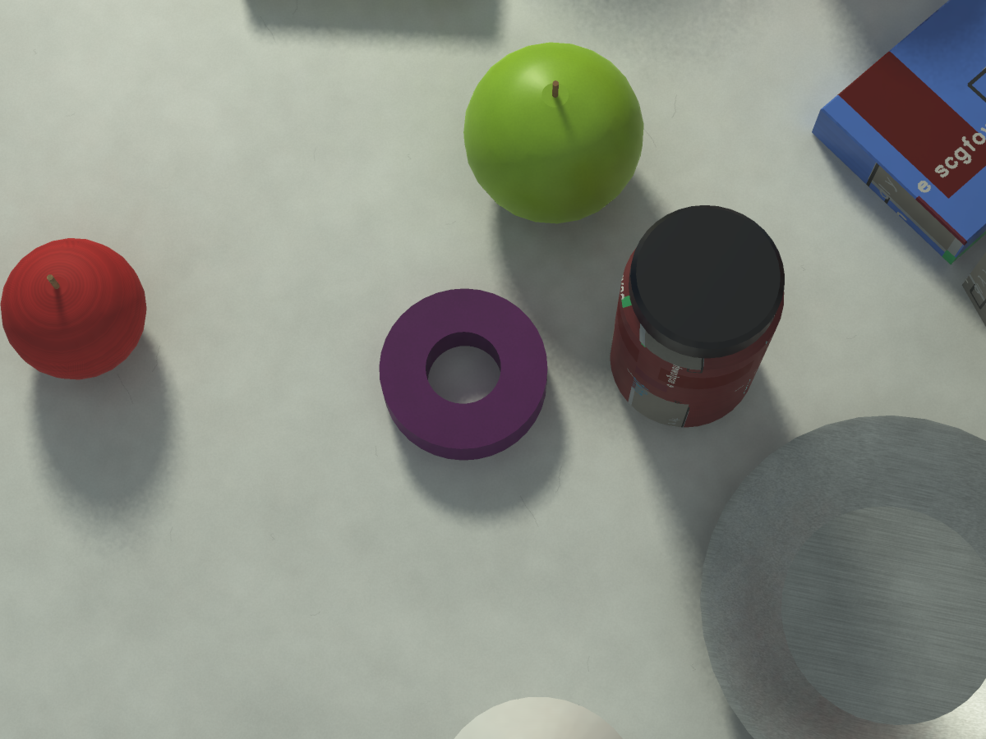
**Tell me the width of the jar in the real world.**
6.1cm

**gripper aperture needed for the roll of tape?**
7.1cm

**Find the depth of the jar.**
60.6cm

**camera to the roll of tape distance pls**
69.7cm

